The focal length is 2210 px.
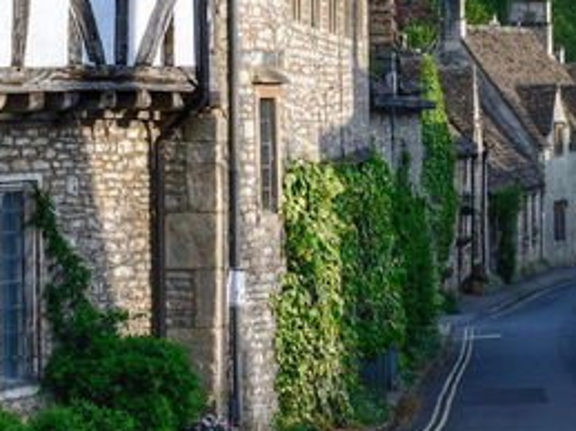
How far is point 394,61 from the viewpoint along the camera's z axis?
4319 centimetres

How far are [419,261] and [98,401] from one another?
18.1 metres

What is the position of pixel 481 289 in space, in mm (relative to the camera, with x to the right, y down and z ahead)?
(5788, 2231, 66140)

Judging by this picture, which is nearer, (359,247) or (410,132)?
(359,247)

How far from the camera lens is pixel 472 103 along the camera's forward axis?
6708 centimetres

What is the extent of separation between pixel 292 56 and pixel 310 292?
11.6ft

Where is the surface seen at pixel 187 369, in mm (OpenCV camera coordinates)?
(-1013, 1566, 22556)

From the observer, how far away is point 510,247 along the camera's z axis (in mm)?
70058

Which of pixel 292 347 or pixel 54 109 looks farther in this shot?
pixel 292 347

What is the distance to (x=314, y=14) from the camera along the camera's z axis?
1207 inches

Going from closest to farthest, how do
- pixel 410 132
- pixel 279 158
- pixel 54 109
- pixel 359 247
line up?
pixel 54 109
pixel 279 158
pixel 359 247
pixel 410 132

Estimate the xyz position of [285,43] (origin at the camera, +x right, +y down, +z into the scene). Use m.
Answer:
(-0.03, -2.13, 27.27)

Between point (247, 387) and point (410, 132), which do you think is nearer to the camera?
point (247, 387)

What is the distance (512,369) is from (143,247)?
17.4 metres

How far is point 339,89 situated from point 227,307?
9.62m

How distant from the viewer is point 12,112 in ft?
68.1

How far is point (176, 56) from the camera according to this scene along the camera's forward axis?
2272 cm

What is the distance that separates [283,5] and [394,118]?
47.9ft

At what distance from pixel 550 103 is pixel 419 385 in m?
42.2

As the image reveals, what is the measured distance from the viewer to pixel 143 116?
75.3 ft

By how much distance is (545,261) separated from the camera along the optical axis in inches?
3037

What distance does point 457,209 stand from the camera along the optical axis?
59250 millimetres

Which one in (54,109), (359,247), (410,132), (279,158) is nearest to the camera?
(54,109)
